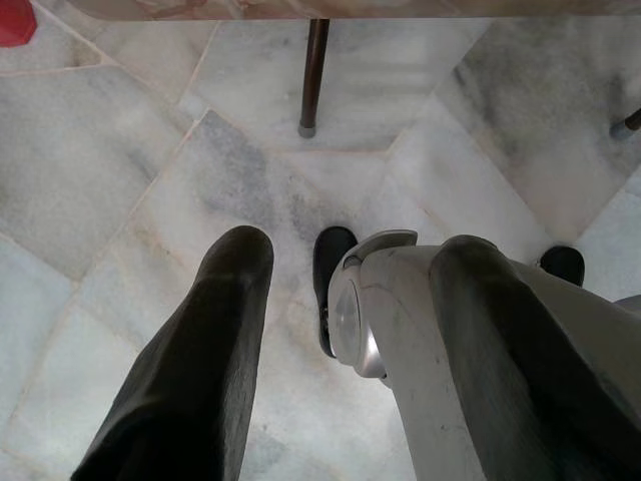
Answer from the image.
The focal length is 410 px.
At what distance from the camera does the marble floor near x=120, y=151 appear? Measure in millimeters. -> About 603 mm.
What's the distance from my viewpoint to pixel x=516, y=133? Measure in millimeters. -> About 610 mm.
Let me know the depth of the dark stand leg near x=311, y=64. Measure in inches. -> About 18.3 in.
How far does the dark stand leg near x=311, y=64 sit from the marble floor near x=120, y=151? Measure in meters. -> About 0.329 m.
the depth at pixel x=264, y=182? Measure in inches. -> About 23.9 in.
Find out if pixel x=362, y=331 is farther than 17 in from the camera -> No.
